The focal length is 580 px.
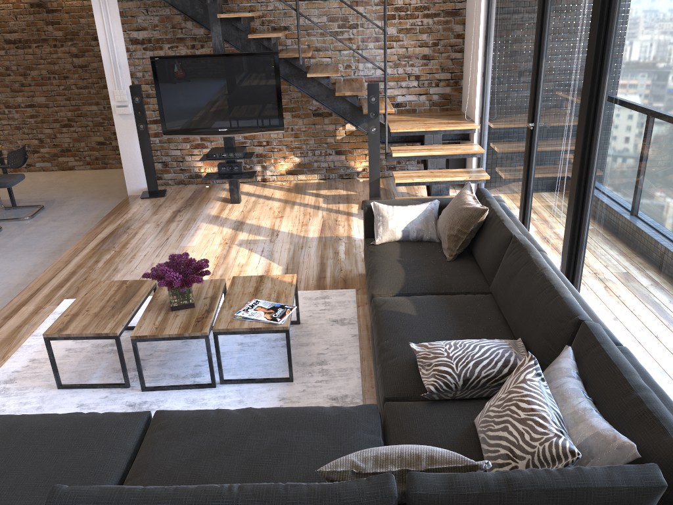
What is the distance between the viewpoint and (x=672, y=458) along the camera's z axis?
1.63m

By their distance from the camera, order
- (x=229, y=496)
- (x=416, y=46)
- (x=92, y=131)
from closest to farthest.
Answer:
(x=229, y=496), (x=416, y=46), (x=92, y=131)

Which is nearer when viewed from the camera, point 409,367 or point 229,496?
point 229,496

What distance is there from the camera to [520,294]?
282cm

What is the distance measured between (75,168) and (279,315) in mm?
6784

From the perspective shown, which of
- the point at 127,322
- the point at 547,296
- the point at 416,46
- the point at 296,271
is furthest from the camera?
the point at 416,46

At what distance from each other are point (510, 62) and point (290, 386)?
132 inches

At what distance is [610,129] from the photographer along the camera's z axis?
10.3 feet

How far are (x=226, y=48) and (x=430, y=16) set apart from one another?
2.22 meters

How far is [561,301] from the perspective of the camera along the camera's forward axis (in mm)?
2495

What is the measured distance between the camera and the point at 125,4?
242 inches

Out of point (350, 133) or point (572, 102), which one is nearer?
point (572, 102)

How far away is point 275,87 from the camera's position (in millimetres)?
5558

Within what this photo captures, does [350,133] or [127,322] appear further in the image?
[350,133]

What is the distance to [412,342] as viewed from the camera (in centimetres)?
280

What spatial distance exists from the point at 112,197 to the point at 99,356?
4258 millimetres

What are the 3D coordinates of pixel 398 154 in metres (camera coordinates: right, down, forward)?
(0.60, -1.02, 5.60)

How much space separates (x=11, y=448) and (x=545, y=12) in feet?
13.2

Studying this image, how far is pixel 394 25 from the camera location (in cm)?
622

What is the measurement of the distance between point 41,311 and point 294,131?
3.55 meters

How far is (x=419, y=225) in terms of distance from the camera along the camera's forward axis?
3.94 m

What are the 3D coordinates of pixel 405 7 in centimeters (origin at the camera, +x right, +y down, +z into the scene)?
(73, -268, 615)

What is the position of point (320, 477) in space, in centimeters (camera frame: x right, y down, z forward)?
(-6, 75, 202)
